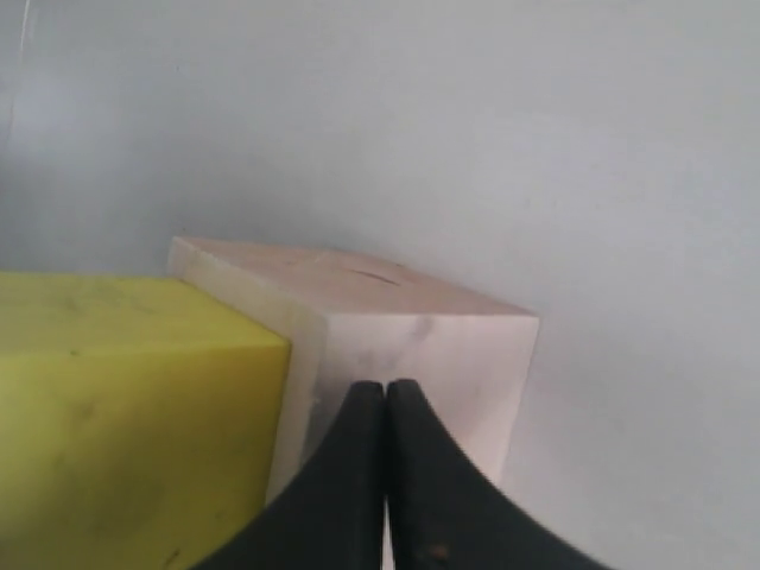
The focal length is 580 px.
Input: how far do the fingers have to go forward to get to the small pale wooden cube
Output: The small pale wooden cube lies ahead of the gripper tips, along the gripper axis, by 1.4 centimetres.
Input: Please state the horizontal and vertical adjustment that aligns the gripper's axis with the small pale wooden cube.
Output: Centering the claw on the small pale wooden cube means moving it 0.5 centimetres to the left and 1.8 centimetres up.
